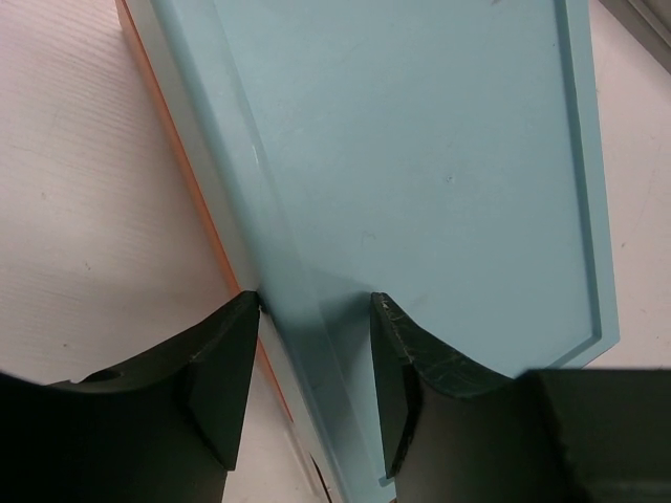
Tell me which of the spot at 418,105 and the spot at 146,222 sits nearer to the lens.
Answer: the spot at 418,105
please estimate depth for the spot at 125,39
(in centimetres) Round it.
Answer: 23 centimeters
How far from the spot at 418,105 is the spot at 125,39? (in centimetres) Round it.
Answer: 18 centimeters
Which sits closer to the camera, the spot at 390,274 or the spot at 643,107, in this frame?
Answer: the spot at 390,274
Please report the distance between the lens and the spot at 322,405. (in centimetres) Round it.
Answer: 14 centimeters
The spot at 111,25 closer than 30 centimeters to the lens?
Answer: yes
